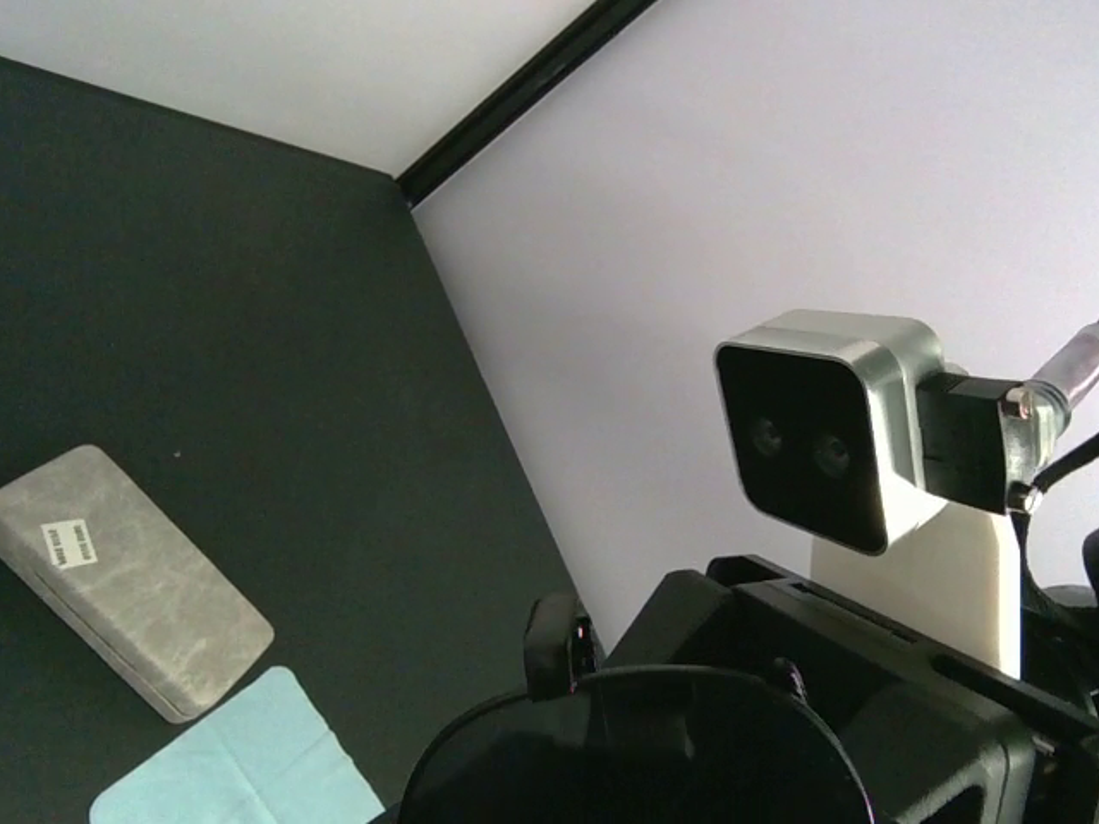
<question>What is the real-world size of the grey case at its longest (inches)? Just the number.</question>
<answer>6.2</answer>
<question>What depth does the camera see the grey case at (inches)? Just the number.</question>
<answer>15.8</answer>
